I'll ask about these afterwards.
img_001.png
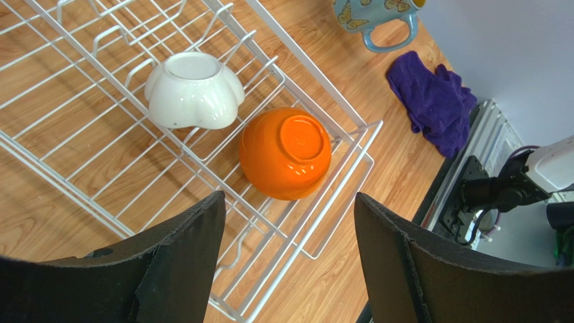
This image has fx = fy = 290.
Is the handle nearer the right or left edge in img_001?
Right
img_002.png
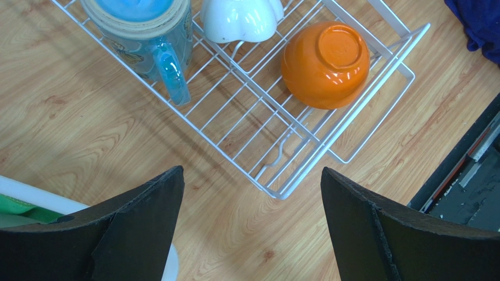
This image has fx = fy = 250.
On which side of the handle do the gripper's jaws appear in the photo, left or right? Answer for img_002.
Right
